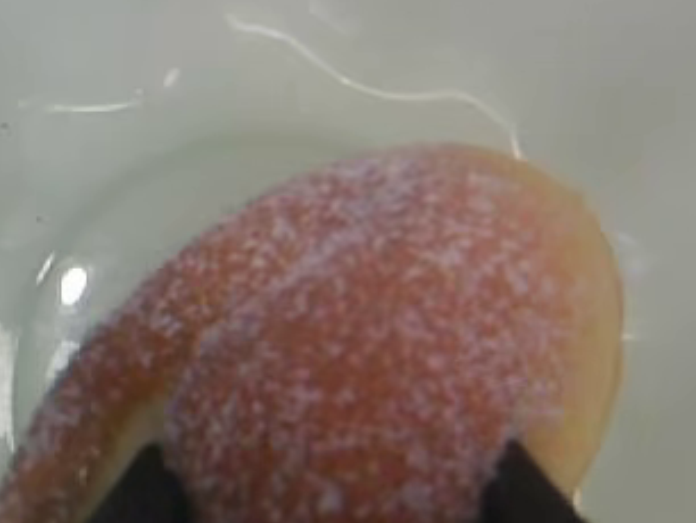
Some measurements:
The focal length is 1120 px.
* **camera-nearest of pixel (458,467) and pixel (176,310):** pixel (458,467)
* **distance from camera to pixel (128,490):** 11 centimetres
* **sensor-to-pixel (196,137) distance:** 19 centimetres
